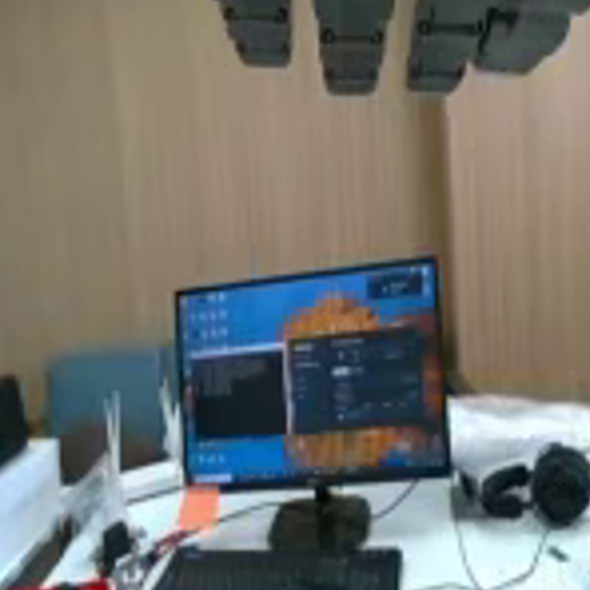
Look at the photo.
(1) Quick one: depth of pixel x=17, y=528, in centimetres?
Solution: 121.8 cm
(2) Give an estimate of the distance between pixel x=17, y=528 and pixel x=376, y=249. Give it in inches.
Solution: 76.9 in
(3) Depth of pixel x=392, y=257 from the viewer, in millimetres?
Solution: 2780 mm
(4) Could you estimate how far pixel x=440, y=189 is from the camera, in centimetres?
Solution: 269.8 cm
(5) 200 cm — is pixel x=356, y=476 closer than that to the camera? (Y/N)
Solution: Y
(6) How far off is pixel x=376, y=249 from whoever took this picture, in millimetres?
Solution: 2782 mm
